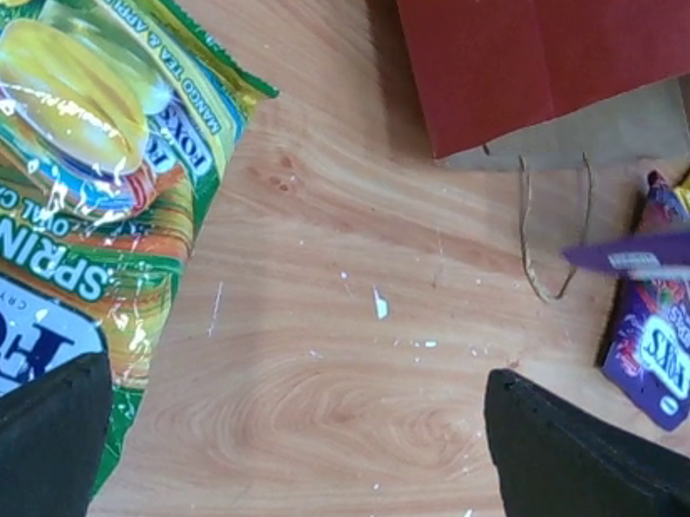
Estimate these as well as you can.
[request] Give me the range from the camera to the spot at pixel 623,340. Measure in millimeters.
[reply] 463 millimeters
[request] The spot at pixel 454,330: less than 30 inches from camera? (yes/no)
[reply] Yes
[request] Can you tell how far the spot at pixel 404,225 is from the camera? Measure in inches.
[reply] 13.2 inches
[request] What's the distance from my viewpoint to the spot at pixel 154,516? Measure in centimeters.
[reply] 23.2 centimeters
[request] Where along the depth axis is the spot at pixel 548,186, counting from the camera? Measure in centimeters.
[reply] 43.6 centimeters
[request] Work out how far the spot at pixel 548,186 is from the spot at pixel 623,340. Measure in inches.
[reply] 4.9 inches
